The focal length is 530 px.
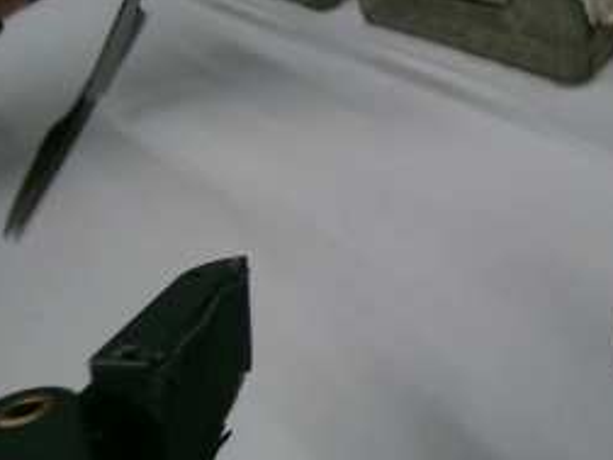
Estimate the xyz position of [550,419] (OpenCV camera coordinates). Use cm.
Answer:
(7.1, 5.5, 14.2)

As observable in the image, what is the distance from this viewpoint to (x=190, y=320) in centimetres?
7.8

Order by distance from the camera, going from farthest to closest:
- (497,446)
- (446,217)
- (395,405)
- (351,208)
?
(351,208), (446,217), (395,405), (497,446)

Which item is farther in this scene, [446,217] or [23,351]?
[23,351]

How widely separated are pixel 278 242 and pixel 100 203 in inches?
4.56

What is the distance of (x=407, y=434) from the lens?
6.16 inches

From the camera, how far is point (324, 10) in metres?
0.347

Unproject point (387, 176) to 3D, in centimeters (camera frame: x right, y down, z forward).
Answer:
(3.6, -2.3, 23.0)

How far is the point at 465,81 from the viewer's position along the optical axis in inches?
9.98

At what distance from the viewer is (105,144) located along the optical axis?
0.331 meters

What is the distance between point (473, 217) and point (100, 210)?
7.53 inches

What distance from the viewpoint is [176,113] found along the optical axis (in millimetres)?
328

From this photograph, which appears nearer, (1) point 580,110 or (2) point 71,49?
(1) point 580,110

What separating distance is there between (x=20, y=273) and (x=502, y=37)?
257 millimetres

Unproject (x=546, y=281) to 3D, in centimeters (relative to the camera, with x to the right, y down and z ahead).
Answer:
(8.2, 1.7, 17.1)

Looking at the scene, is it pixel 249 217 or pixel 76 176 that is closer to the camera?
pixel 249 217

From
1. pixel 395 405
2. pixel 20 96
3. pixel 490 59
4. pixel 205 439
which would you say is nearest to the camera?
pixel 205 439

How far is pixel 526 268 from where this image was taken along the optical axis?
176mm

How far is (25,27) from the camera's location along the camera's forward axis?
50.3cm

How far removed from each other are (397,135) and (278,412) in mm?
136

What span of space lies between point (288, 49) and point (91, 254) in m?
0.164

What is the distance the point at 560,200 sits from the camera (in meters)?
0.189

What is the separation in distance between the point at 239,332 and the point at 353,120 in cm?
19.1
